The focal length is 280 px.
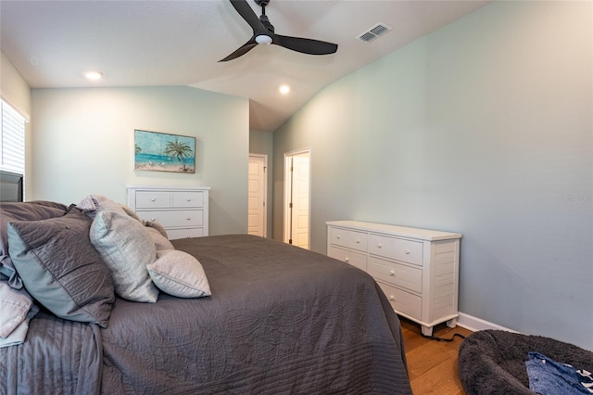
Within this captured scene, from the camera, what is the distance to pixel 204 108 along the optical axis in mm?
3994

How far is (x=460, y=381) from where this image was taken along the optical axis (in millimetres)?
1723

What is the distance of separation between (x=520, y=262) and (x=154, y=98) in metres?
4.34

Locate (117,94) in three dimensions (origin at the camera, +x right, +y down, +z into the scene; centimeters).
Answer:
(-222, -128, 344)

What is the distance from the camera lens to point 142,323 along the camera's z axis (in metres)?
0.98

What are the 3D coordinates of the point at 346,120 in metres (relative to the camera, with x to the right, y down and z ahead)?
(0.71, -1.09, 3.92)

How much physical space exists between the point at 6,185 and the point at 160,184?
213cm

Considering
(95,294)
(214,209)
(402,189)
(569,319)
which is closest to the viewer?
(95,294)

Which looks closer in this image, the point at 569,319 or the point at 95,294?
the point at 95,294

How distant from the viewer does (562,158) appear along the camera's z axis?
2008mm

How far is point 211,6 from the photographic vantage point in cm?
218

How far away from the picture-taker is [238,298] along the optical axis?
1.17m

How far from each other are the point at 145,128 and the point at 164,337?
3.33 m

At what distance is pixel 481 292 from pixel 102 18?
382cm

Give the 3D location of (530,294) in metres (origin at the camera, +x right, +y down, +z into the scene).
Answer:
(1.82, 0.76, 2.16)

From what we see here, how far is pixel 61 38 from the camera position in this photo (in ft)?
7.35

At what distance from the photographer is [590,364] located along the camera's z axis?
1675 mm

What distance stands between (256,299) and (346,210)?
9.58 ft

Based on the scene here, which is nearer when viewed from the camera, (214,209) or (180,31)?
(180,31)

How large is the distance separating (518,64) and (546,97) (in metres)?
0.36

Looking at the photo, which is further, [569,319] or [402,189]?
[402,189]

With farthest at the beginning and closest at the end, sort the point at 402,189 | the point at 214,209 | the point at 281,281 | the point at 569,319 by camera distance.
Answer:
the point at 214,209
the point at 402,189
the point at 569,319
the point at 281,281

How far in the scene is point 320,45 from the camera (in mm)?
2342
